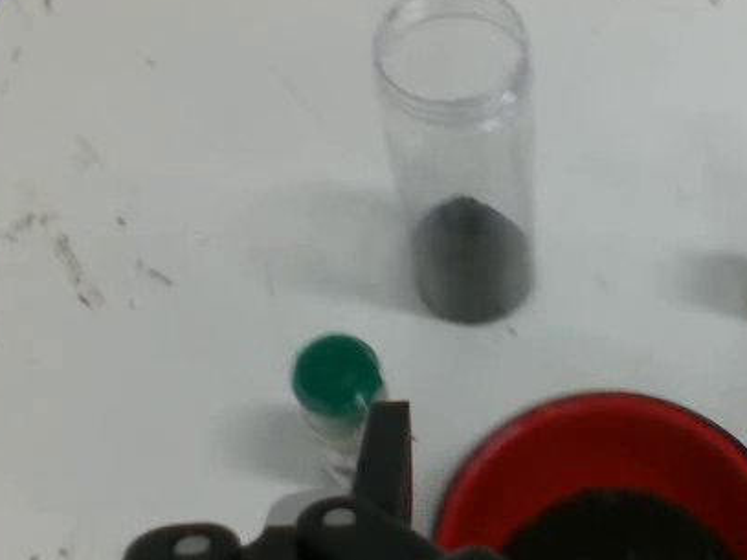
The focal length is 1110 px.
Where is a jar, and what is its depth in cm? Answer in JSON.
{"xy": [457, 153], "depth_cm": 44.3}
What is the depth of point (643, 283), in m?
0.584
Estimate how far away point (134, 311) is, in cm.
59.4
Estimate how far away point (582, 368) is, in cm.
56.3
